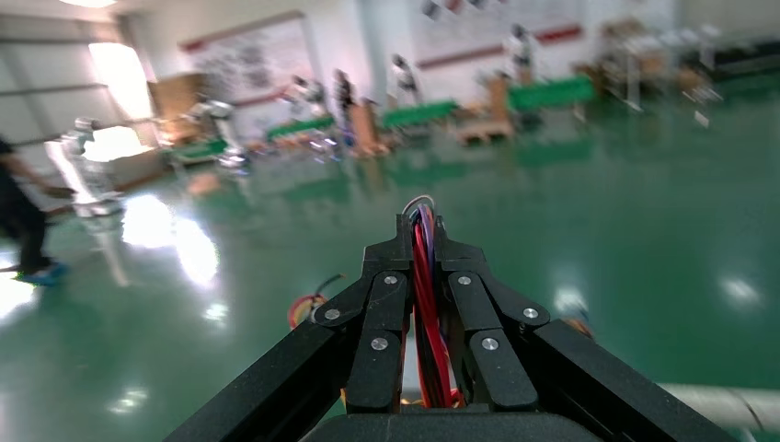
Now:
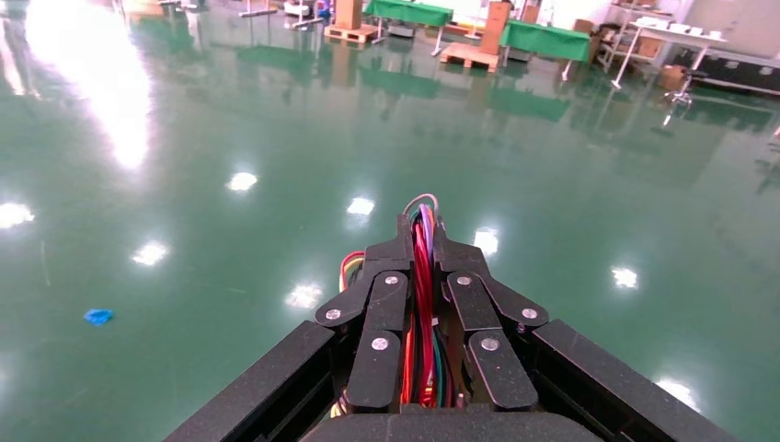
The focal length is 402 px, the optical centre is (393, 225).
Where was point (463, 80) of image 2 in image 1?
[486, 153]
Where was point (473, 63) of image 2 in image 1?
[489, 135]
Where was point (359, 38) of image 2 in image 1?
[383, 150]
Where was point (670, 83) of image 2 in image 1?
[691, 87]
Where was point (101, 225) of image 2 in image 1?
[203, 372]
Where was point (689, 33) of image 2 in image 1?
[682, 37]
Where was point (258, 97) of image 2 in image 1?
[309, 226]
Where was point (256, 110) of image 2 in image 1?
[310, 238]
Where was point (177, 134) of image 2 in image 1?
[250, 278]
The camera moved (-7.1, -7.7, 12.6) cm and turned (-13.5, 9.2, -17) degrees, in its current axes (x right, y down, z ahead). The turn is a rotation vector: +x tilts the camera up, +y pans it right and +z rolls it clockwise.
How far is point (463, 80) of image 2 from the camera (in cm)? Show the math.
Same point in image 1: (486, 153)
Lens distortion: small
With the camera's turn undone = (486, 153) rotated by (13.5, -9.2, 17) degrees = (456, 77)
Shift in x = 456 - 463 = -7 px, too small to triangulate
Depth by eye: about 508.0 cm
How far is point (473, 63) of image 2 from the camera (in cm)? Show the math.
Same point in image 1: (489, 135)
Lens distortion: small
With the camera's turn undone = (489, 135) rotated by (13.5, -9.2, 17) degrees = (465, 59)
Shift in x = 465 - 473 = -8 px, too small to triangulate
Depth by eye: about 602.7 cm
